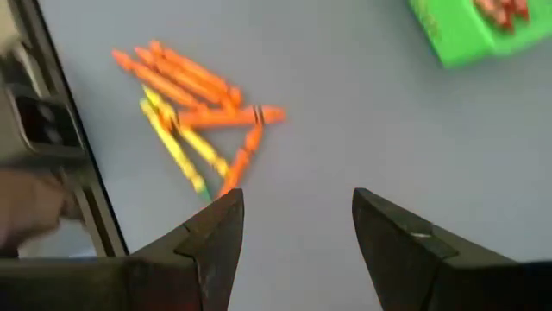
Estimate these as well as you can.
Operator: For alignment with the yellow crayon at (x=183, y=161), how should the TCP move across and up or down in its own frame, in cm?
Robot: Aligning the claw with the yellow crayon at (x=183, y=161) in the tool frame takes 7.8 cm to the left and 2.2 cm down.
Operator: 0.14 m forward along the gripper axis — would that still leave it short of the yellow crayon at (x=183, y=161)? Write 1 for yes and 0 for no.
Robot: 0
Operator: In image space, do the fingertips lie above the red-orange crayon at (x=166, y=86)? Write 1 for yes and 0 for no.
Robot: 0.
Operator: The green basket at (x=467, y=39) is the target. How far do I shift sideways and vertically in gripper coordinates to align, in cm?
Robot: The sideways and vertical offset from the gripper's axis to the green basket at (x=467, y=39) is 11.5 cm to the right and 6.2 cm up.
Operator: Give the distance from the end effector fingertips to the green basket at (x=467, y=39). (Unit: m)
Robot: I estimate 0.165 m.
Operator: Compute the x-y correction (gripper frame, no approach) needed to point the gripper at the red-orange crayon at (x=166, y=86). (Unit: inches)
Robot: The gripper should go 3.8 in to the left and 1.1 in up.
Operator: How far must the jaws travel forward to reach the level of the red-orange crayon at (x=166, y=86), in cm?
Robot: That'd be 12.7 cm.
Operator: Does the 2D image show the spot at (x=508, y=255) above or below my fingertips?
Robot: The spot at (x=508, y=255) appears below the fingertips in the 2D image.
